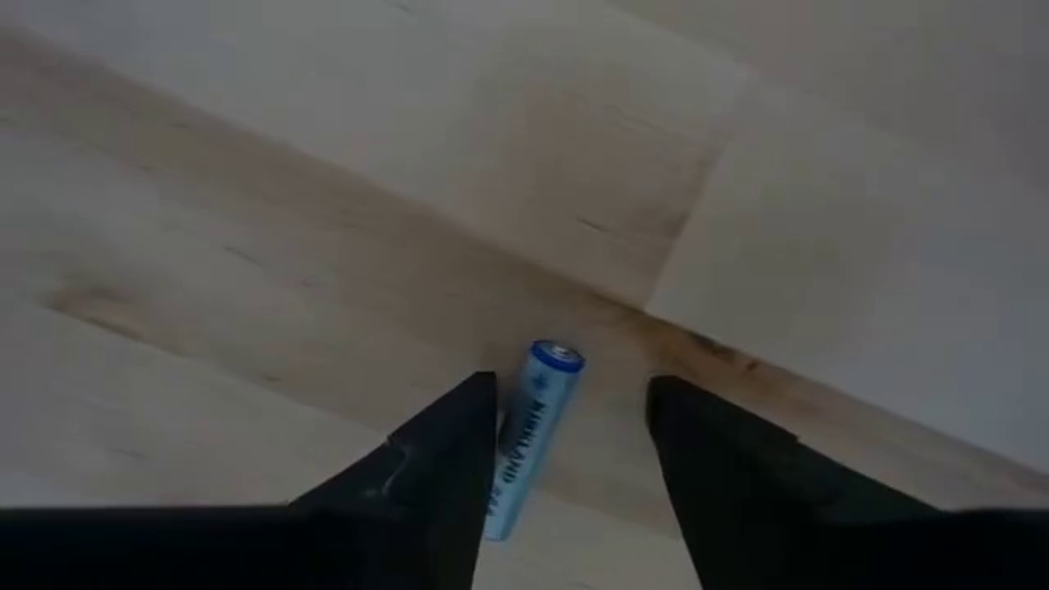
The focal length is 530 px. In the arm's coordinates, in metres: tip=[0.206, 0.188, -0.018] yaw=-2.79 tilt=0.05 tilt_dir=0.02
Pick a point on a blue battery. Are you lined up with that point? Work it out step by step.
Blue battery: pixel (528, 430)
Spot straight below the gripper: (579, 388)
Gap right in the image: about -0.010 m
Gap up in the image: about -0.004 m
Image right, in the arm's axes = (cos(yaw), sin(yaw)) = (cos(-2.79), sin(-2.79)) = (-0.939, -0.344)
Image up, in the arm's axes = (-sin(yaw), cos(yaw)) = (0.344, -0.939)
Move = gap right * image right + gap up * image up = -0.010 * (-0.939, -0.344) + (-0.004) * (0.344, -0.939) = (0.008, 0.007) m
New position = tip + move = (0.206, 0.188) + (0.008, 0.007) = (0.214, 0.195) m
Length of the move = sqrt(0.008^2 + 0.007^2) = 0.011 m
Lined up (within 0.02 m)? 0.011 < 0.02, so yes
